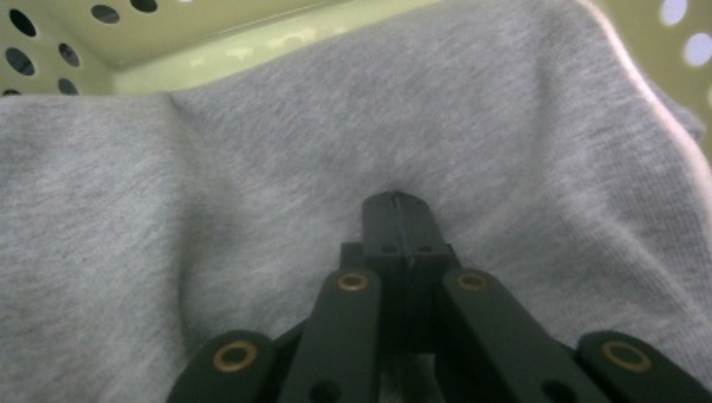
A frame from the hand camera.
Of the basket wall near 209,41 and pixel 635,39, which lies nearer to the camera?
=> pixel 635,39
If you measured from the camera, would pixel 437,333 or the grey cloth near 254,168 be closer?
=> pixel 437,333
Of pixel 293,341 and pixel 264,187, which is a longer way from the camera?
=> pixel 264,187
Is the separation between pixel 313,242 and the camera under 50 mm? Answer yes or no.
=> no
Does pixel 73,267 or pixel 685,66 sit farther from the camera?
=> pixel 685,66
